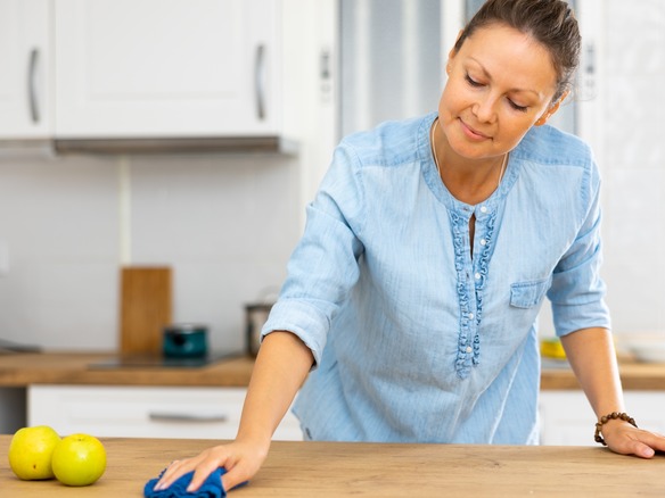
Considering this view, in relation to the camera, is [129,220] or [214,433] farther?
[129,220]

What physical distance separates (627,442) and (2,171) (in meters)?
2.44

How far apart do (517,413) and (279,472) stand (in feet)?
2.14

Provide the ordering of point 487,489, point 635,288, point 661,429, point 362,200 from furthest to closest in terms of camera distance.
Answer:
1. point 635,288
2. point 661,429
3. point 362,200
4. point 487,489

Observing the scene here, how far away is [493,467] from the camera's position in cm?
138

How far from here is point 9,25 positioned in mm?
2930

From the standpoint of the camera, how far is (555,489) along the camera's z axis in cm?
126

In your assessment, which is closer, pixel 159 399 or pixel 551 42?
pixel 551 42

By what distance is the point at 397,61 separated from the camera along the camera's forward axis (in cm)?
302

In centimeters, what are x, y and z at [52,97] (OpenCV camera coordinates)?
(-79, -43, 291)

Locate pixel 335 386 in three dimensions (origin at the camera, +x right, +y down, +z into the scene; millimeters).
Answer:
(5, 247, 1840)

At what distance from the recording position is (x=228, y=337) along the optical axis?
323cm

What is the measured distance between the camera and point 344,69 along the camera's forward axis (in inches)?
120

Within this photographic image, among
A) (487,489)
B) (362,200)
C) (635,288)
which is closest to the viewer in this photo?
(487,489)

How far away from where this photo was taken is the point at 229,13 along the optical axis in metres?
2.82

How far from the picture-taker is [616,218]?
3.02 meters

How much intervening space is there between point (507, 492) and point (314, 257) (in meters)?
0.44

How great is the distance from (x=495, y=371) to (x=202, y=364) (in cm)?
123

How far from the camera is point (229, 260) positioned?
3210 mm

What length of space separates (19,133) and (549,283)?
181cm

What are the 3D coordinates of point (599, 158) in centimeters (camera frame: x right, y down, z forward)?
(79, -27, 300)

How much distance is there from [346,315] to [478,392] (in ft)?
0.86

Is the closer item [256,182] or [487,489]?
[487,489]
